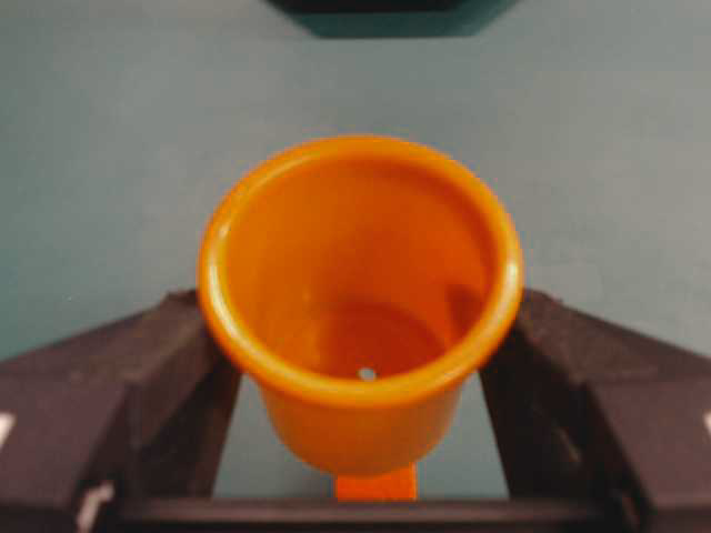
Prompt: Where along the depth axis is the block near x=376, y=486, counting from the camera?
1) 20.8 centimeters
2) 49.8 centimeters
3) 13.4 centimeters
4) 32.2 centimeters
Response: 1)

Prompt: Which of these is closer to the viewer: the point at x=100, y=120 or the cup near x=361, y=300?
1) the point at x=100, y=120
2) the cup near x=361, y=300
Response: 2)

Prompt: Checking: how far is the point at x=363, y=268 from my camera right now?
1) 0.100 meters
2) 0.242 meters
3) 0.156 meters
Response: 3)

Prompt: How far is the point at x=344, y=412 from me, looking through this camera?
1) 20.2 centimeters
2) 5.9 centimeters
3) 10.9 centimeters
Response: 3)

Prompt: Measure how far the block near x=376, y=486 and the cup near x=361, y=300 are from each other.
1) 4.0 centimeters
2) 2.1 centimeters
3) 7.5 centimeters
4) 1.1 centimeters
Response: 3)

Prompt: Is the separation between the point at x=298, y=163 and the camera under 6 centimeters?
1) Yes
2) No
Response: 2)

